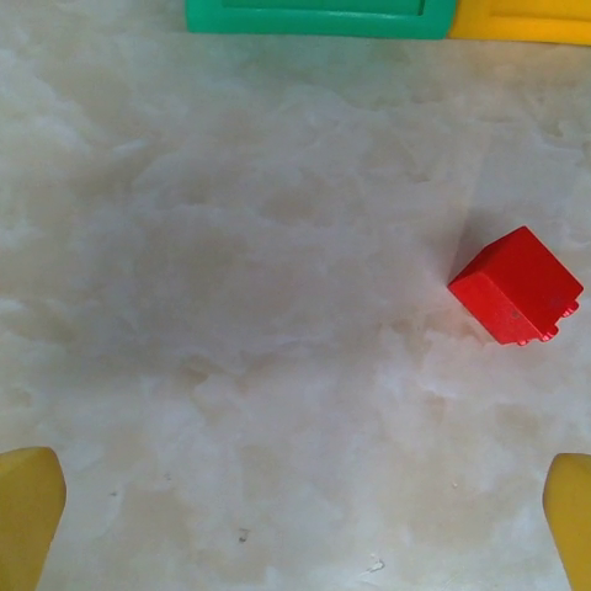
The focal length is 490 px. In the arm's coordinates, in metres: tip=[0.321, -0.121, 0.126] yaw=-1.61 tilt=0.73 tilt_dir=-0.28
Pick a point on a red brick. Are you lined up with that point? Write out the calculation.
Red brick: at (516, 286)
Where the gripper would land if it went straight down: (244, 446)
Offset right in the picture ≈ 0.107 m
Offset up in the picture ≈ 0.066 m
Picture right, in the arm's axes = (cos(yaw), sin(yaw)) = (cos(-1.61), sin(-1.61)) = (-0.039, -0.999)
Picture up, in the arm's axes = (-sin(yaw), cos(yaw)) = (0.999, -0.039)
Move = offset right × picture right + offset up × picture up = 0.107 × (-0.039, -0.999) + 0.066 × (0.999, -0.039) = (0.062, -0.109) m
Goal = tip + move = (0.321, -0.121) + (0.062, -0.109) = (0.383, -0.230) m
Length of the move = √(0.062² + (-0.109)²) = 0.125 m
Lined up (within 0.02 m)? 0.125 ≥ 0.02, so no
